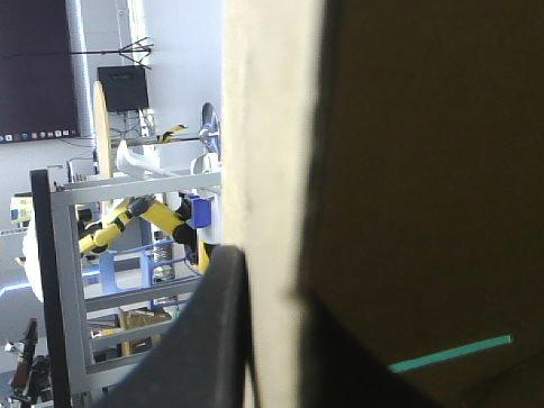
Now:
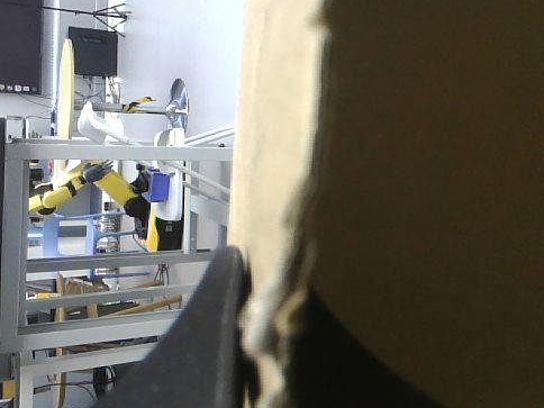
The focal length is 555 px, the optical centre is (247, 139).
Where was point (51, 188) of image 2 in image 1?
[100, 226]
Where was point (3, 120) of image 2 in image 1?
[45, 171]
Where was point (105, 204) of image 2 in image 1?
[154, 233]
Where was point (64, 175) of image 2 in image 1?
[111, 212]
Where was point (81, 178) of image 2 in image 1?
[127, 213]
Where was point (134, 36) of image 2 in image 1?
[160, 67]
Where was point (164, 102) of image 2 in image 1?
[197, 128]
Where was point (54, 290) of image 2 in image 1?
[117, 325]
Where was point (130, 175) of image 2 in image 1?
[174, 203]
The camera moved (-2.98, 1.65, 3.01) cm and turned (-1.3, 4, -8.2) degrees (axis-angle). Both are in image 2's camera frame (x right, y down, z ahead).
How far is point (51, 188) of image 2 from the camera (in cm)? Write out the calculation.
In image 1: (100, 226)
Lens distortion: small
Corrected for the turn = (100, 226) rotated by (1.3, -4, 8.2) degrees = (48, 190)
Disparity in x = 48 - 51 = -3 px, too small to triangulate
Depth by eye ≈ 329.7 cm
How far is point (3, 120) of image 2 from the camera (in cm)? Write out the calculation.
In image 1: (45, 171)
Lens distortion: small
Corrected for the turn = (45, 171) rotated by (1.3, -4, 8.2) degrees = (-2, 126)
Disparity in y = 126 - 120 = 6 px, too small to triangulate
Depth by eye ≈ 153.3 cm
